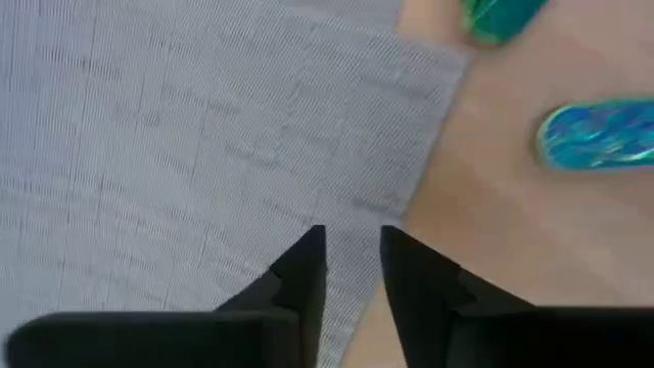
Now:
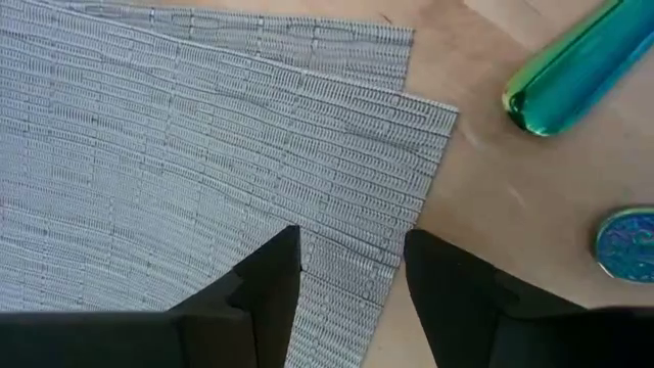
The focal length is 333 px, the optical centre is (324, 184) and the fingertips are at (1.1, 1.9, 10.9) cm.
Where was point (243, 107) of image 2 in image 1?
[250, 55]
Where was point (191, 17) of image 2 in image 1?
out of view
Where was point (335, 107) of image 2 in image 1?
[347, 58]
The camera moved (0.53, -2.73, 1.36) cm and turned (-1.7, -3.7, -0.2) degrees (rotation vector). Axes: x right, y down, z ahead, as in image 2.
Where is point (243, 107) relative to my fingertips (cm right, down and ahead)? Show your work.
In image 1: (250, 55)
Lens distortion: small
With the camera's turn undone = (250, 55) rotated by (1.7, 3.7, 0.2) degrees = (272, 45)
Parallax in y = 45 − 107 = -62 px
Pixels from centre = 45 − 184 = -139 px
Depth = (focal length × move down − pixels from centre × move ahead) ÷ parallax = (333 × (-2.73) − (-139) × 1.36) ÷ (-62) = (-909.09 − (-189.04)) ÷ (-62) = -720.05 ÷ (-62) = 11.6 cm
Right of the camera = (x − centre x) × depth ÷ focal length = (243 − 324) × 11.6 ÷ 333 = -2.8 cm
Down from the camera = (y − centre y) × depth ÷ focal length = (107 − 184) × 11.6 ÷ 333 = -2.7 cm
From the fingertips = (right, down, depth) − fingertips = (-2.8, -2.7, 11.6) − (1.1, 1.9, 10.9) = (-3.9, -4.6, 0.7) cm
Between the fingers? no
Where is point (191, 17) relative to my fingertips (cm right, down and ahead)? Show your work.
In image 1: out of view, so can't triangulate
Depth ≈ 11.7 cm
Right of the camera = (x − centre x) × depth ÷ focal length = (191 − 324) × 11.7 ÷ 333 = -4.7 cm
Down from the camera = (y − centre y) × depth ÷ focal length = (17 − 184) × 11.7 ÷ 333 = -5.9 cm
From the fingertips = (right, down, depth) − fingertips = (-4.7, -5.9, 11.7) − (1.1, 1.9, 10.9) = (-5.8, -7.8, 0.8) cm
Between the fingers? no
